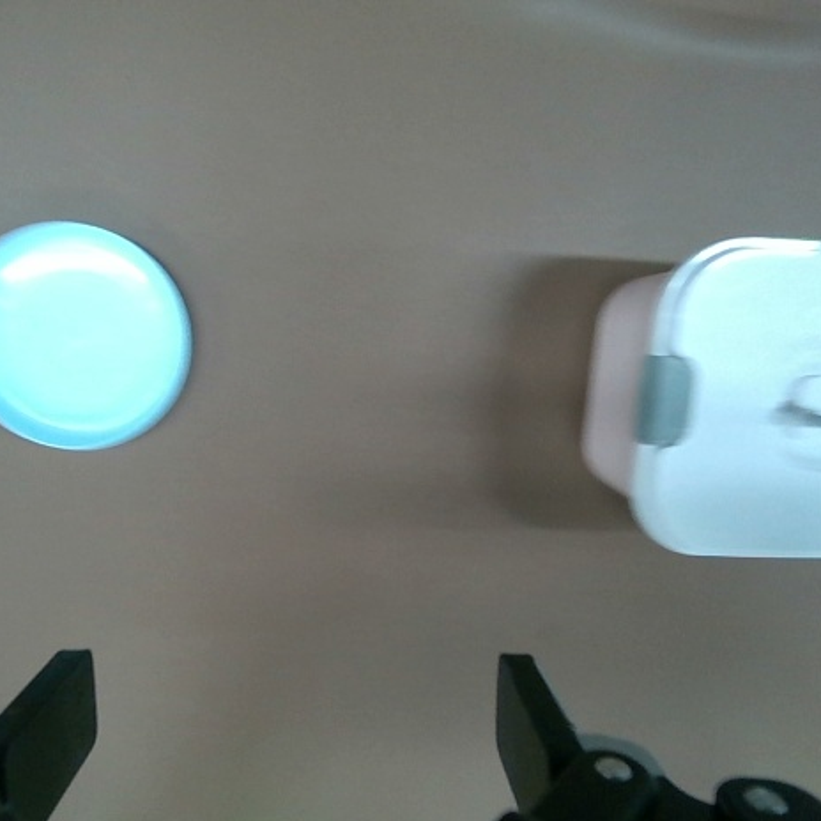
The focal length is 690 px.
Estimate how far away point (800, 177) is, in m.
0.64
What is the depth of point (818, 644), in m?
0.73
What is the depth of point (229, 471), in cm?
61.7
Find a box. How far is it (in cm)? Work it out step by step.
Pixel: (758, 398)
Opposite edges: (740, 237), (740, 556)
Span in the image = 556 - 237 = 319 px
Physical span ~ 23.9 cm
Depth = focal length * physical span / span in the image = 690 * 23.9 / 319 = 51.7 cm
